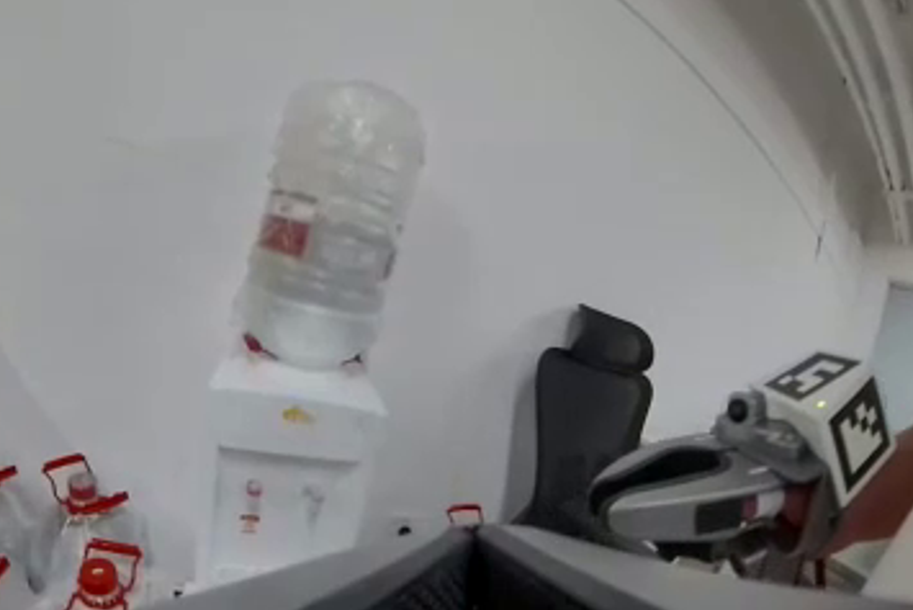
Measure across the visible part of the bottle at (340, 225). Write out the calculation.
Physical size ≈ 22.4 cm
Edge pixels: (266, 207), (396, 240)
Size in the image = √((396 − 266)² + (240 − 207)²) = 134 px
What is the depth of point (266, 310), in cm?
61.2
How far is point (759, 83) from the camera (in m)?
1.36
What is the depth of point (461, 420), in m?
1.05
